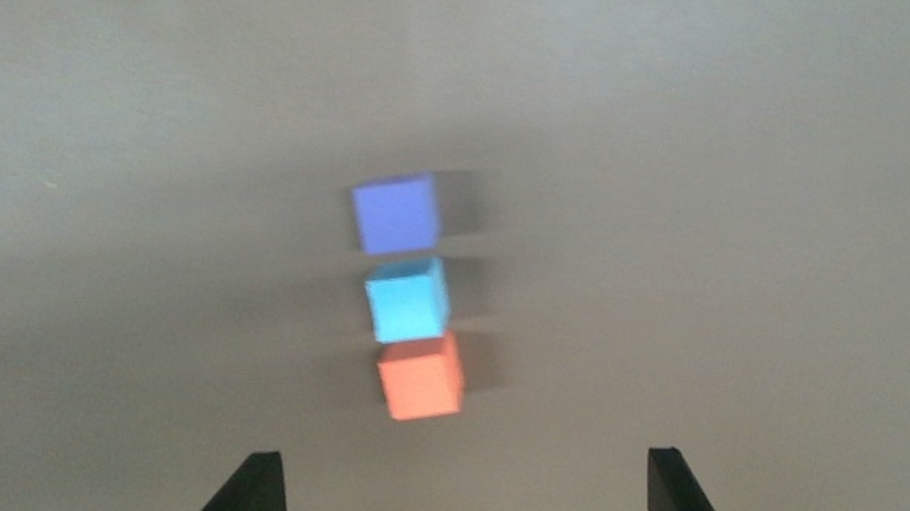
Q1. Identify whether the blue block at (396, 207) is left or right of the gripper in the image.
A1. left

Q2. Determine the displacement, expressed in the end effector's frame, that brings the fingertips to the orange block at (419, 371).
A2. left by 6.8 centimeters; down by 11.6 centimeters; forward by 40.4 centimeters

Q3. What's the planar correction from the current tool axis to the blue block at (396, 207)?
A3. left by 8.3 centimeters; up by 4.0 centimeters

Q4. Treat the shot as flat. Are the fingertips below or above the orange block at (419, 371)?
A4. below

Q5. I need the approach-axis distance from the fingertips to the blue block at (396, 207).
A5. 38.2 centimeters

